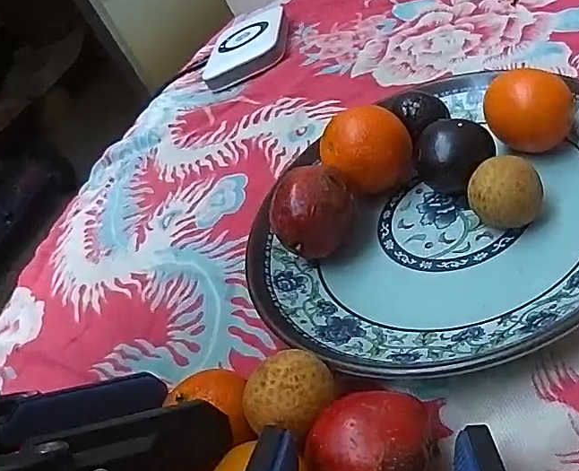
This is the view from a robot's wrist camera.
The spot at (224, 191) and the spot at (520, 206) differ in depth, and the closer of them is the spot at (520, 206).
The spot at (497, 100) and the spot at (140, 119) differ in depth, and the closer of them is the spot at (497, 100).
The spot at (121, 44) and the spot at (45, 217) differ in depth, and the closer of them is the spot at (121, 44).
From the lens, the spot at (558, 140) is about 17 centimeters away.
A string stretched from the spot at (224, 191) to the spot at (497, 100) would measure 14 centimeters.
